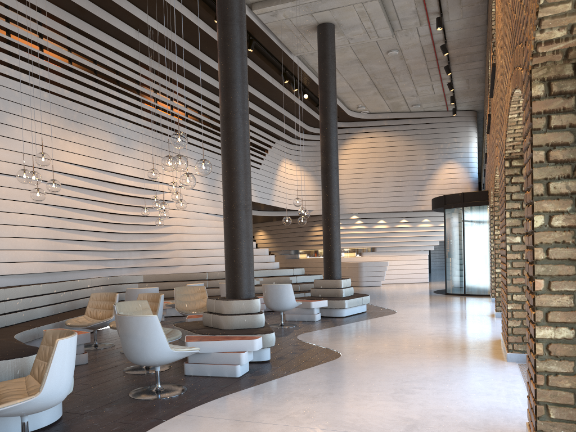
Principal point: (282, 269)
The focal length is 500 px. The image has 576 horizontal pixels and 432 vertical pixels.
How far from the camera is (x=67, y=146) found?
8.17 meters

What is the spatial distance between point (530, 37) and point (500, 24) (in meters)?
3.54

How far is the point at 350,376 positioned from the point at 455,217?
31.9 feet

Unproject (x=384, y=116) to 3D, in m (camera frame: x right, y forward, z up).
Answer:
(3.59, 17.42, 5.37)

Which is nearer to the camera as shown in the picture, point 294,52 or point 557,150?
point 557,150

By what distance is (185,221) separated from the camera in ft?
37.4

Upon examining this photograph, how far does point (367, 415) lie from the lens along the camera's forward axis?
378 centimetres

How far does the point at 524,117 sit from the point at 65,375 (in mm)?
3322

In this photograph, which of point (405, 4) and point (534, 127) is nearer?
point (534, 127)

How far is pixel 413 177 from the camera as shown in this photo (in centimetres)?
1777

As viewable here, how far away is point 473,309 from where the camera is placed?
1025cm

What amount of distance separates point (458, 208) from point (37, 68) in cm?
1040

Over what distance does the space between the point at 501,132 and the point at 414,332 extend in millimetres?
3133

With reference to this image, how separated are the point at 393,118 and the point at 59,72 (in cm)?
1223

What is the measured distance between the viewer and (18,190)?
23.9ft

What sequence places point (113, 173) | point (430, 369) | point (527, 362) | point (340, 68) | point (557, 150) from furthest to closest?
point (340, 68), point (113, 173), point (430, 369), point (527, 362), point (557, 150)

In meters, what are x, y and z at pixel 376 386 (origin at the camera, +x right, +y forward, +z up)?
(0.88, 4.60, -1.08)

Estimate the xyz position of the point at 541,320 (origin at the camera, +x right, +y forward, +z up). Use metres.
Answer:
(1.44, 2.76, -0.29)

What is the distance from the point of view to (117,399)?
4.44 meters

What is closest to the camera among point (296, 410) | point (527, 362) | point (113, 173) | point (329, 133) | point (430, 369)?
point (527, 362)

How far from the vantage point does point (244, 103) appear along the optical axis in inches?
246

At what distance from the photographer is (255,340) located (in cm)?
523

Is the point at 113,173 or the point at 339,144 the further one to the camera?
the point at 339,144
